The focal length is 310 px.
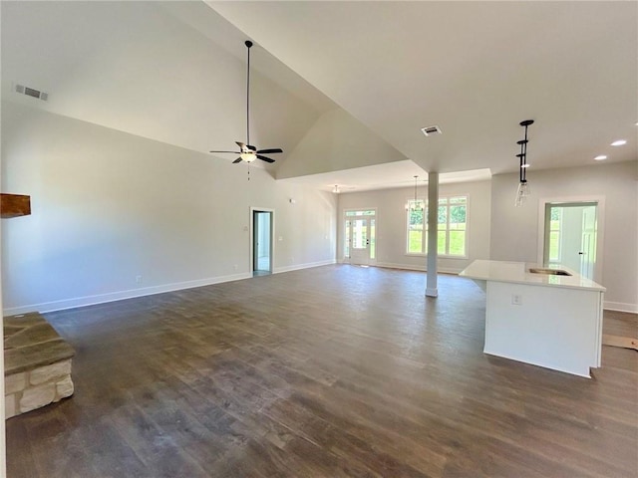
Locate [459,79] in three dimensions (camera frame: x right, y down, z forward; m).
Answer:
(1.22, -1.39, 2.69)

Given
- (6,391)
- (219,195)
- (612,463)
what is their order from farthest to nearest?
(219,195) → (6,391) → (612,463)

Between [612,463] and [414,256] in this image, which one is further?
[414,256]

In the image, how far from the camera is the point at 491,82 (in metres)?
2.71

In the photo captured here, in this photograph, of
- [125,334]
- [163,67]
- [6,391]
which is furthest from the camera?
[163,67]

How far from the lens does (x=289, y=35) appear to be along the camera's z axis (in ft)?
7.32

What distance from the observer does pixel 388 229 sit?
34.7 feet

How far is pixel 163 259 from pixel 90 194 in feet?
5.74

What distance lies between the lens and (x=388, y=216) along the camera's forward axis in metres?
10.5

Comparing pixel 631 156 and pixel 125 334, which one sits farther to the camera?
pixel 631 156

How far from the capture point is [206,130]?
6434mm

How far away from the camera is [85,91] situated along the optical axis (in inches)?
186

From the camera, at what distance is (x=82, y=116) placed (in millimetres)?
5125

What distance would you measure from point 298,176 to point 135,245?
14.2ft

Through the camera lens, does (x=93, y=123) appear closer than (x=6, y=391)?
No

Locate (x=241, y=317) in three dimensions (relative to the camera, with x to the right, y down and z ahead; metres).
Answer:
(-1.21, 1.23, 4.84)

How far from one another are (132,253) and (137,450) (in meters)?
4.51

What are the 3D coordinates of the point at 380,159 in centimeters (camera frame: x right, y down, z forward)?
(132, -170, 664)

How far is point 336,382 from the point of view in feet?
9.68

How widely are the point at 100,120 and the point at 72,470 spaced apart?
209 inches

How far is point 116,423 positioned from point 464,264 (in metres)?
8.89

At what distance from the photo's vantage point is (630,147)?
4.46 meters

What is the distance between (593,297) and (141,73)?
6509 mm
